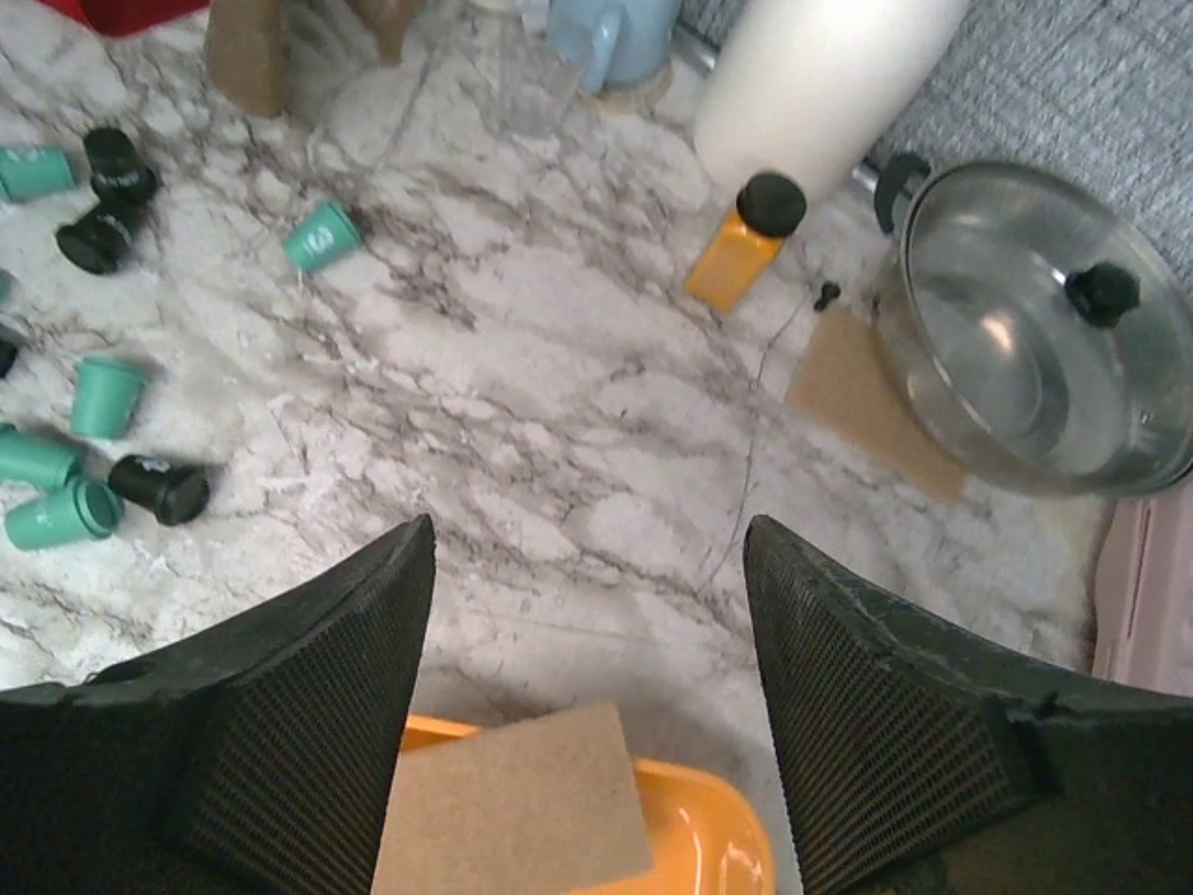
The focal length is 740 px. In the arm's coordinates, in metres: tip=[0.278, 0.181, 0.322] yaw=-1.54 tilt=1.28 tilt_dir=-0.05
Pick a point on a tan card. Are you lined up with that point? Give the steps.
Tan card: at (513, 812)
Where the gripper would land if lowered vertically: (468, 678)
Error right in the image ~ 0.022 m
Error up in the image ~ -0.068 m
Image right, in the arm's axes = (cos(yaw), sin(yaw)) = (cos(-1.54), sin(-1.54)) = (0.031, -1.000)
Image up, in the arm's axes = (-sin(yaw), cos(yaw)) = (1.000, 0.031)
Move = error right * image right + error up * image up = 0.022 * (0.031, -1.000) + (-0.068) * (1.000, 0.031) = (-0.067, -0.024) m
New position = tip + move = (0.278, 0.181) + (-0.067, -0.024) = (0.211, 0.157) m
Length of the move = sqrt((-0.067)**2 + (-0.024)**2) = 0.071 m
Lined up (within 0.02 m)? 0.071 >= 0.02, so no
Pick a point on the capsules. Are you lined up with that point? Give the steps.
Capsules: at (107, 396)
Where the gripper would land if lowered vertically: (468, 678)
Error right in the image ~ -0.210 m
Error up in the image ~ 0.142 m
Image right, in the arm's axes = (cos(yaw), sin(yaw)) = (cos(-1.54), sin(-1.54)) = (0.031, -1.000)
Image up, in the arm's axes = (-sin(yaw), cos(yaw)) = (1.000, 0.031)
Move = error right * image right + error up * image up = -0.210 * (0.031, -1.000) + 0.142 * (1.000, 0.031) = (0.135, 0.214) m
New position = tip + move = (0.278, 0.181) + (0.135, 0.214) = (0.413, 0.395) m
Length of the move = sqrt(0.135**2 + 0.214**2) = 0.253 m
Lined up (within 0.02 m)? 0.253 >= 0.02, so no
